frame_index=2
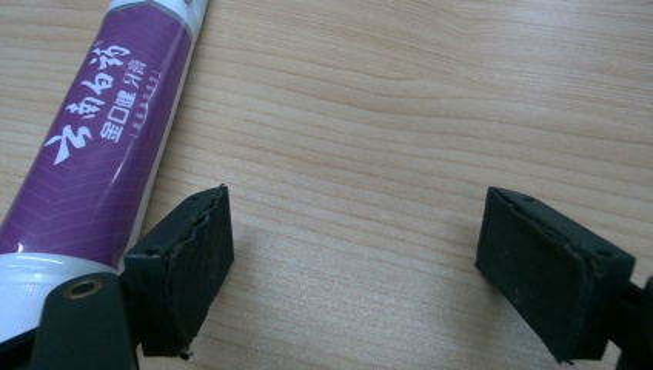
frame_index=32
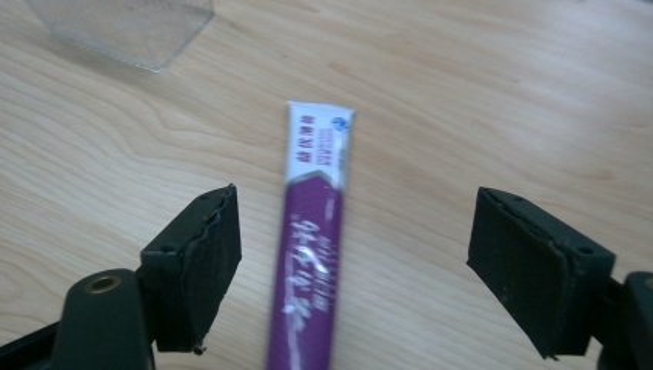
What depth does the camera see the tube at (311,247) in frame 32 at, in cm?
16.9 centimeters

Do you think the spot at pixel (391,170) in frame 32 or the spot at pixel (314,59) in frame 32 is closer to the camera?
the spot at pixel (391,170) in frame 32

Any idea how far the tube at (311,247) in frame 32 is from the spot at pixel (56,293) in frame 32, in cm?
13.2 centimeters

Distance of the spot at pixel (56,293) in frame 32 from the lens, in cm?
16.9 centimeters

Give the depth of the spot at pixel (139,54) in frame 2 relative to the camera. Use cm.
11.9 centimeters

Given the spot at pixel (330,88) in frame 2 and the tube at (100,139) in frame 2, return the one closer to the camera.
the tube at (100,139) in frame 2

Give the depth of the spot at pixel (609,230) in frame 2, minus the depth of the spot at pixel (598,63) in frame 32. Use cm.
-17.6 centimeters

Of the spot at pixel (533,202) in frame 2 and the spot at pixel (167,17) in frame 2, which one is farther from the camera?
the spot at pixel (167,17) in frame 2

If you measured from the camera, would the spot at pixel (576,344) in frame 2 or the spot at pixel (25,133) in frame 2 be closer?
the spot at pixel (576,344) in frame 2

